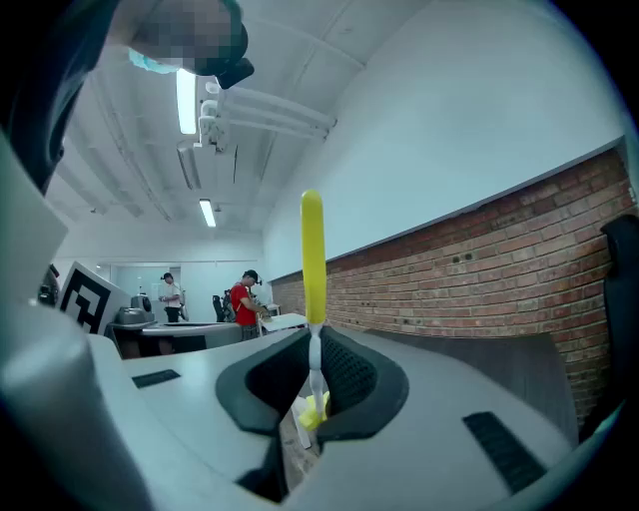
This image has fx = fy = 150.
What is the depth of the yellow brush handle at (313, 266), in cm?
9.8
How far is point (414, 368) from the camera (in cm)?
49.6
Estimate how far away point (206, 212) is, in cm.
274.0
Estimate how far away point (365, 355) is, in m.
0.067
